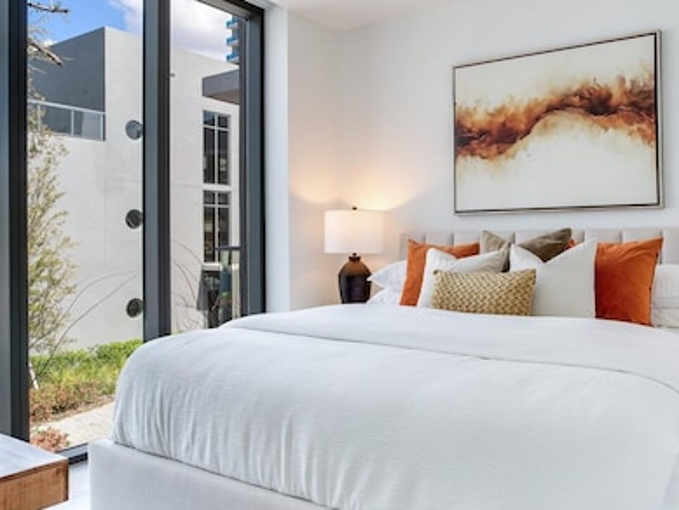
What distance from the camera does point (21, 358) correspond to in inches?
113

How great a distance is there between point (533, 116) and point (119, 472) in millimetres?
2679

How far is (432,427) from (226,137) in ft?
9.42

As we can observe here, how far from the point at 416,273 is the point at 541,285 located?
2.48ft

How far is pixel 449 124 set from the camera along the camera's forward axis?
3.76 m

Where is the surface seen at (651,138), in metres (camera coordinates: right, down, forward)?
(1.61, -0.60, 2.96)

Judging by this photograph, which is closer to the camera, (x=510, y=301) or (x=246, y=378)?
(x=246, y=378)

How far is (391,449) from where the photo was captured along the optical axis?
1.45 meters

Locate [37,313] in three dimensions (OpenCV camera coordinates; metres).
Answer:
(-1.37, 0.27, 3.01)

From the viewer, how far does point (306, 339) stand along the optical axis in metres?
2.13

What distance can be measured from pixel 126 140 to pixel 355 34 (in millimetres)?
1778

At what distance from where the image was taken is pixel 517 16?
3.47 meters

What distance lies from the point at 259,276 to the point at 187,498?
7.44ft

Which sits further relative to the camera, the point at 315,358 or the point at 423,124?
the point at 423,124

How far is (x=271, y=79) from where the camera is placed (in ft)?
13.1

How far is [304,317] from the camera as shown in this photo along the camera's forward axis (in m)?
2.58

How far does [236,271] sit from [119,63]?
1.37 metres

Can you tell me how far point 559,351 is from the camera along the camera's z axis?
1.69 metres

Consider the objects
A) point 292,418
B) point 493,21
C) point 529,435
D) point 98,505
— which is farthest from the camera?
point 493,21

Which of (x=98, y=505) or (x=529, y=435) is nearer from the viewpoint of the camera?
(x=529, y=435)

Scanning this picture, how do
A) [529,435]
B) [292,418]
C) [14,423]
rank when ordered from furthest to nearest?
[14,423] > [292,418] > [529,435]

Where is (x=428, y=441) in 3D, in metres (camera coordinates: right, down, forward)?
(0.21, 0.43, 1.39)

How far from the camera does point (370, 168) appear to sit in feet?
13.6
